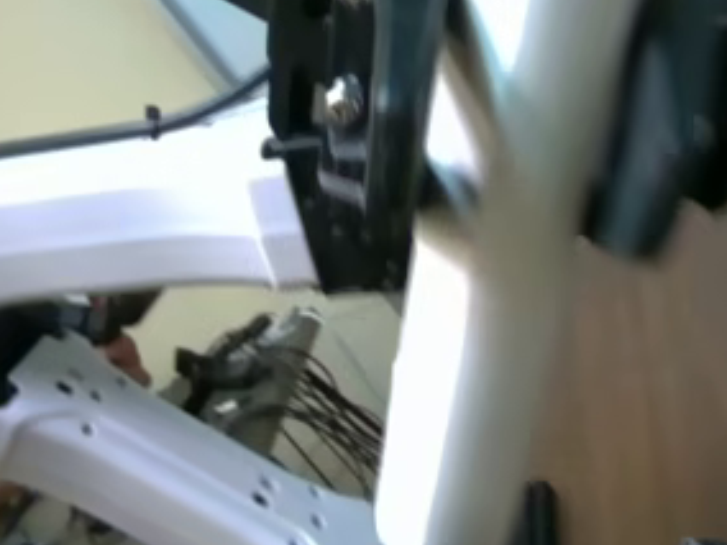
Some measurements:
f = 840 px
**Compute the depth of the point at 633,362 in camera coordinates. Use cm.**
70.2

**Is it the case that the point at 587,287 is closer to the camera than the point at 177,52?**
yes

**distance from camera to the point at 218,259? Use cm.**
30.0

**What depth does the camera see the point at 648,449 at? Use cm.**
60.7

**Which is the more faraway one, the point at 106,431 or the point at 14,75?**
point at 14,75

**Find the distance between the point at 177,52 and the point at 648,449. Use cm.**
157.8

